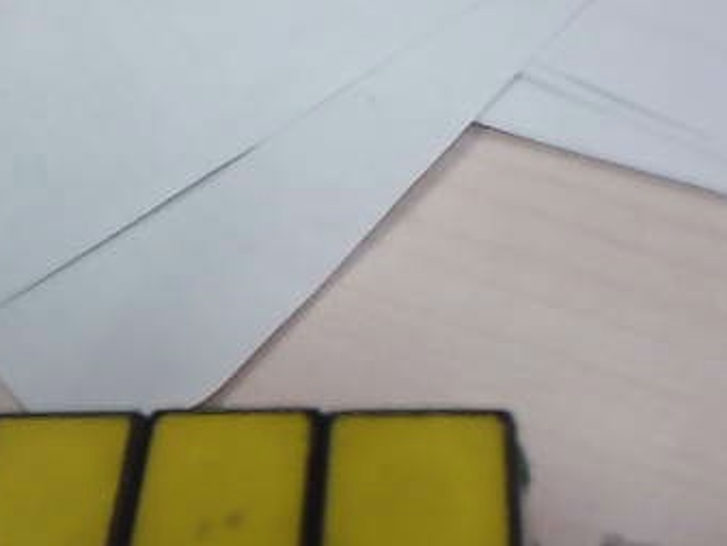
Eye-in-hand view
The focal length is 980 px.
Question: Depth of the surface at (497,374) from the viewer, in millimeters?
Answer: 160 mm.

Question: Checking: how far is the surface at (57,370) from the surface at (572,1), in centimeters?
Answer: 12.3 cm.

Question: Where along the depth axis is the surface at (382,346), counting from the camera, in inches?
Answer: 6.5 in.

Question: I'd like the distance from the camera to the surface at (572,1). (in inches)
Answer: 7.8 in.

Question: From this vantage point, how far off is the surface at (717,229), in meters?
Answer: 0.165 m.

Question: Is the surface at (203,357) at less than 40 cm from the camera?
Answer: Yes.

